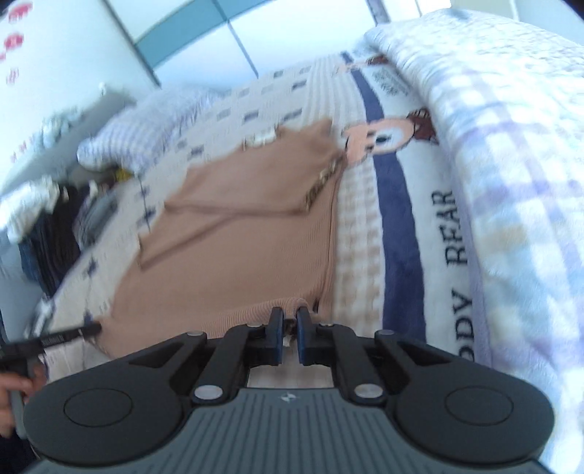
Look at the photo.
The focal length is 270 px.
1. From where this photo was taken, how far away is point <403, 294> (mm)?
Somewhere near 201 mm.
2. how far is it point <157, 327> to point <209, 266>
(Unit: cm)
I'd say 10.1 cm.
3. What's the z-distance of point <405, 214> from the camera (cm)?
Roughly 25.1 cm.
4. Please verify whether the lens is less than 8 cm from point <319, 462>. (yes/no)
Yes.
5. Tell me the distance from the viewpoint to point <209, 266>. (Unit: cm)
32.6 cm, roughly.
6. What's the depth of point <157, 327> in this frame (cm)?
It's 26.3 cm away.
